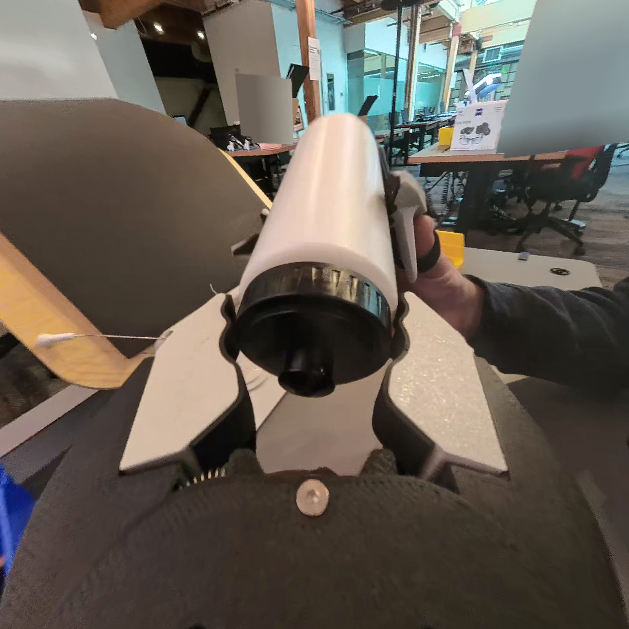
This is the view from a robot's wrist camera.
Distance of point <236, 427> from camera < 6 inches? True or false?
True
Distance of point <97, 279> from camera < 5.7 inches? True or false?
False
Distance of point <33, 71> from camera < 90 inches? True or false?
False
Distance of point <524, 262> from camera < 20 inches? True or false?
False
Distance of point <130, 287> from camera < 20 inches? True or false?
True
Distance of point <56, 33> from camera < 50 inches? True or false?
False
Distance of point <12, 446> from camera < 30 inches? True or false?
True
